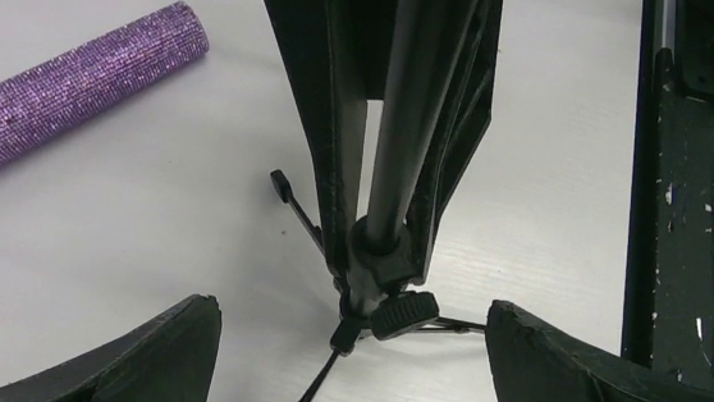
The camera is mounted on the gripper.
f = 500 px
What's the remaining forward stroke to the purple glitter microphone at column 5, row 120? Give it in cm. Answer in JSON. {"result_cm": 16.3}
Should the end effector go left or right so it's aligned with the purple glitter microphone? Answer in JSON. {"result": "left"}
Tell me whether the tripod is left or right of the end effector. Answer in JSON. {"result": "right"}
